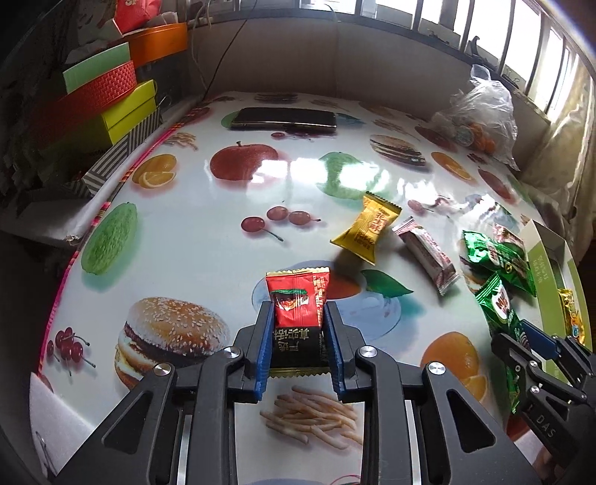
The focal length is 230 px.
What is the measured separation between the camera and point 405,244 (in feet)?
0.635

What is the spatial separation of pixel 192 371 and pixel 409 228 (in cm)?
19.7

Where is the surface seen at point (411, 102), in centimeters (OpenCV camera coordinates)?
(27.9, -36.0, 42.3)

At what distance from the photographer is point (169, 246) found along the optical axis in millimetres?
179

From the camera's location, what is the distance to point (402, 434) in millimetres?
40

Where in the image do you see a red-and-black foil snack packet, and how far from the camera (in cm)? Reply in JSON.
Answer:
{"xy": [298, 317], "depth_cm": 11.5}

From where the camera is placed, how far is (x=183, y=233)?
18.7cm

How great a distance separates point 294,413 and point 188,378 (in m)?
0.083

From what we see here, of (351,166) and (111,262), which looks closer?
(111,262)

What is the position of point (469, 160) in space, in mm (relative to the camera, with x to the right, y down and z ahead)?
(340, -175, 329)

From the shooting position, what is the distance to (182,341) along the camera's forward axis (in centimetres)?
13.6

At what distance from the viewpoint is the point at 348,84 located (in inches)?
16.60

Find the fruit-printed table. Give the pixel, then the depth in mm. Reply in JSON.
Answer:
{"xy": [209, 209], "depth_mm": 205}

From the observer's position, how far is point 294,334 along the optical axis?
10.9 centimetres

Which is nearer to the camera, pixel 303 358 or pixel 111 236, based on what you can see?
pixel 303 358

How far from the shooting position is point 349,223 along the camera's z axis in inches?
8.06

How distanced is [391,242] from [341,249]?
4.9 centimetres

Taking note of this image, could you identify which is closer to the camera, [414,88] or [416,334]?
[416,334]

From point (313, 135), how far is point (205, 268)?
0.241m
